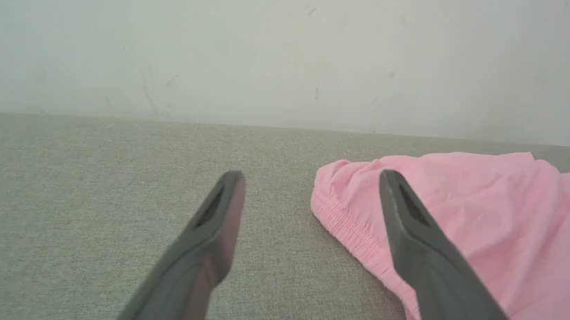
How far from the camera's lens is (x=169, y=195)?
11.24 inches

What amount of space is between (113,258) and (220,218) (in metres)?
0.176

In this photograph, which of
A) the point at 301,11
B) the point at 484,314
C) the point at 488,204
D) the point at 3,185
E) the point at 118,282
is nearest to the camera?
the point at 484,314

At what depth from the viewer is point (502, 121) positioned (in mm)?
636

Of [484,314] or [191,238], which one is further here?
[191,238]

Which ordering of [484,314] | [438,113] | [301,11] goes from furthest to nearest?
[438,113], [301,11], [484,314]

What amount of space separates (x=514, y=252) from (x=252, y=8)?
448mm

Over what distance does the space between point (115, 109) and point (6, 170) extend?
0.285 m

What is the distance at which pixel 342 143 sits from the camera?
16.04 inches

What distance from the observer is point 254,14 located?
1.648ft

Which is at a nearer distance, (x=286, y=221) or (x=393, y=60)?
(x=286, y=221)

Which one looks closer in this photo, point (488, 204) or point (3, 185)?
point (488, 204)

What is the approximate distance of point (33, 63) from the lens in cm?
52.2

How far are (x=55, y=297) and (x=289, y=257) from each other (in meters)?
0.136

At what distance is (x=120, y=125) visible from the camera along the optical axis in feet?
1.289

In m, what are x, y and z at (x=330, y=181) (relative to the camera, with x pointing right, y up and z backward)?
(0.036, -0.017, -0.269)

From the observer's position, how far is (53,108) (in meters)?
0.560

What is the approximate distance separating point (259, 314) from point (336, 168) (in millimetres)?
132

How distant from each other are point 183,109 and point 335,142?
11.46 inches

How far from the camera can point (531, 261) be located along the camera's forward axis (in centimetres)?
21.5

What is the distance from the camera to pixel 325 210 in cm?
25.5

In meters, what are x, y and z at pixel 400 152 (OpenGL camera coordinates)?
(0.141, 0.009, -0.405)

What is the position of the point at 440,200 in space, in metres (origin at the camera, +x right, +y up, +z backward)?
(0.118, -0.031, -0.249)
